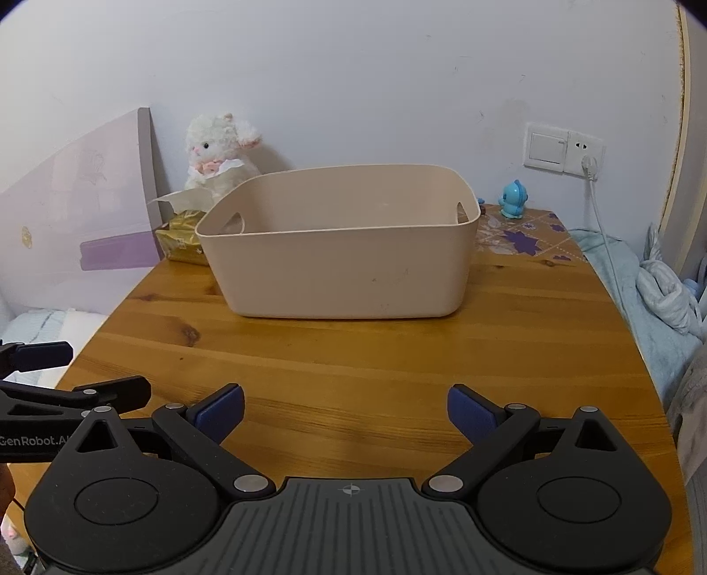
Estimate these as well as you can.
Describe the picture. A beige plastic tub sits on a wooden table against a pale wall, with a fluffy white plush toy and a small blue figurine near it and a black gripper in the foreground.
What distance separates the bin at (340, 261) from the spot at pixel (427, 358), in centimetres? 12.4
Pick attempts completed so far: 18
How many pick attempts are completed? 18 pick attempts have been completed.
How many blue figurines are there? There is one blue figurine.
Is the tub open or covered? Open at the top.
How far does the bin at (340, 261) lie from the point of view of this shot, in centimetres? 29.3
